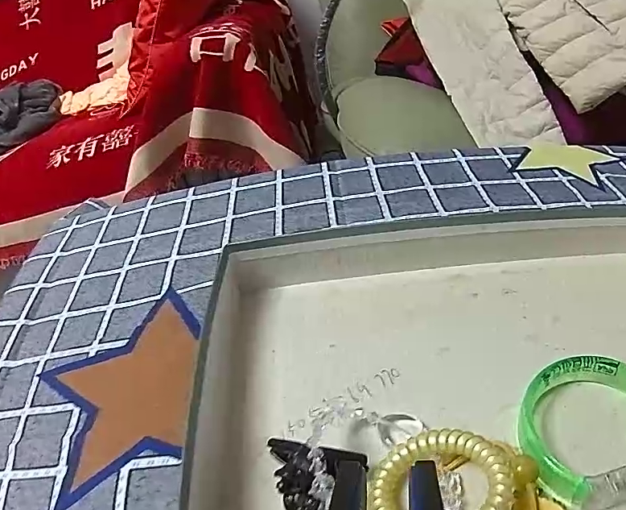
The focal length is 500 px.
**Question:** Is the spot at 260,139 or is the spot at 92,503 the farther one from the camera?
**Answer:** spot at 260,139

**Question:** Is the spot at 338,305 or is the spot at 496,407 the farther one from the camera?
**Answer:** spot at 338,305

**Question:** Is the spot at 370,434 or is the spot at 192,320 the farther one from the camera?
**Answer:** spot at 192,320

